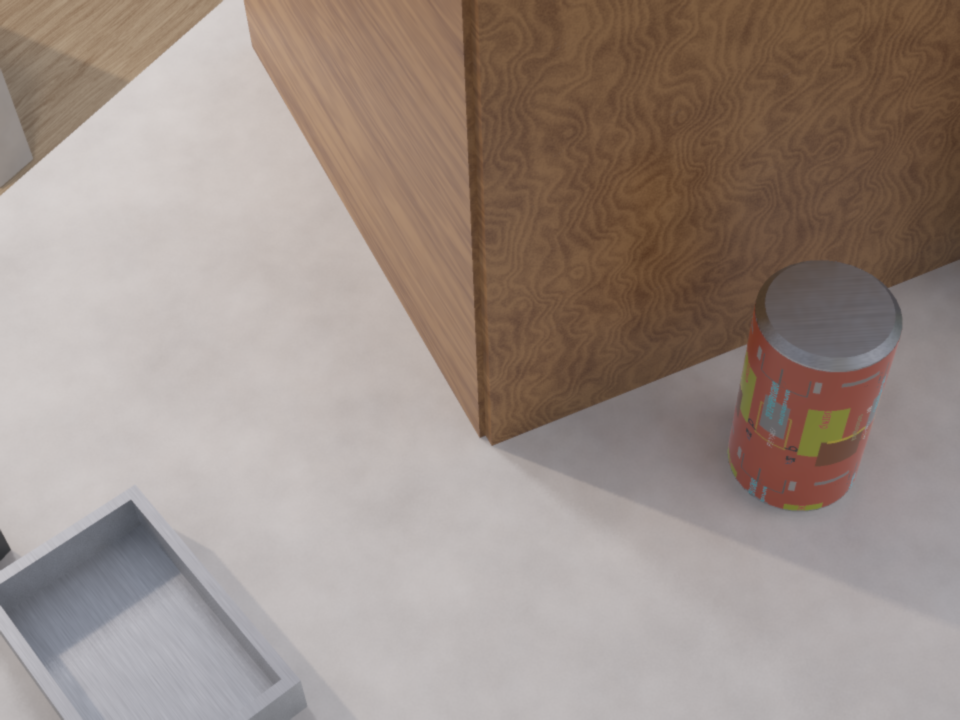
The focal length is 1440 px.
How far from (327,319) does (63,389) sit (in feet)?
0.490

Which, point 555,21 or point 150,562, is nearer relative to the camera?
point 555,21

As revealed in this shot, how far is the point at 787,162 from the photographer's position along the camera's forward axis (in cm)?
68.9

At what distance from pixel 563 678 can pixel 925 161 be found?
323 mm

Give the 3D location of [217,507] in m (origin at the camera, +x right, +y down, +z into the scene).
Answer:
(-0.134, 0.075, 0.735)

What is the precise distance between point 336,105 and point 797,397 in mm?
308

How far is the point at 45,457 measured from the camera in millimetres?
757

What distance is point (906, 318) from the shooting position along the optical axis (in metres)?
0.803

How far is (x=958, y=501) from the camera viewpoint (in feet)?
2.383

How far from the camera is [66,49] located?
2.223 m

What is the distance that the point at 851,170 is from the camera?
0.717 metres

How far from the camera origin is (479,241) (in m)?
0.642

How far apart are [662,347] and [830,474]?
11.4 centimetres

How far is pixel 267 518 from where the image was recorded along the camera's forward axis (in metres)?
0.730

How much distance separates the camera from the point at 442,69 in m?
0.591

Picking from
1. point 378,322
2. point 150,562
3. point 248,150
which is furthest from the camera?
point 248,150

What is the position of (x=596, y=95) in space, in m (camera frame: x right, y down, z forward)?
(0.048, -0.110, 0.597)

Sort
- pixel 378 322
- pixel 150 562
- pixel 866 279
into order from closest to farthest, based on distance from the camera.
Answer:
pixel 866 279 < pixel 150 562 < pixel 378 322

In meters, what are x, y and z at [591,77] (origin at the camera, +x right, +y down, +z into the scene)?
(0.046, -0.116, 0.588)

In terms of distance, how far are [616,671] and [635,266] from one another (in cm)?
19.3

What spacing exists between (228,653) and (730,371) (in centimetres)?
30.5

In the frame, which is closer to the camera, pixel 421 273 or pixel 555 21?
pixel 555 21

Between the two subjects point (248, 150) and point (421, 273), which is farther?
point (248, 150)
